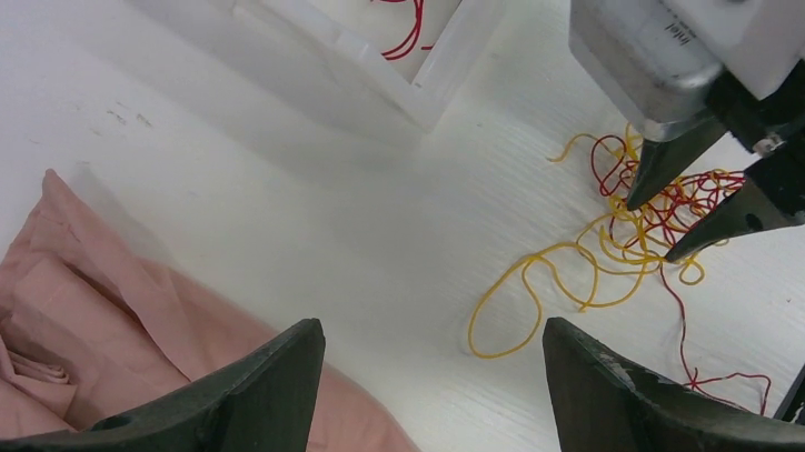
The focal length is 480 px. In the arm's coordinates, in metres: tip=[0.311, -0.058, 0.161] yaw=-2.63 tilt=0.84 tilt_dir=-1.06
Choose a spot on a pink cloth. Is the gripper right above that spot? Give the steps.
Pink cloth: pixel (111, 330)
Spot straight below the gripper: (433, 287)
Offset right in the image ≈ -0.180 m
Offset up in the image ≈ -0.020 m
Image right, in the arm's axes = (cos(yaw), sin(yaw)) = (cos(-2.63), sin(-2.63)) = (-0.872, -0.490)
Image up, in the arm's axes = (-sin(yaw), cos(yaw)) = (0.490, -0.872)
Move = offset right * image right + offset up * image up = -0.180 * (-0.872, -0.490) + (-0.020) * (0.490, -0.872) = (0.147, 0.106) m
Goal = tip + move = (0.311, -0.058) + (0.147, 0.106) = (0.458, 0.048) m
Length of the move = sqrt(0.147^2 + 0.106^2) = 0.181 m
Lined up (within 0.02 m)? 0.181 >= 0.02, so no
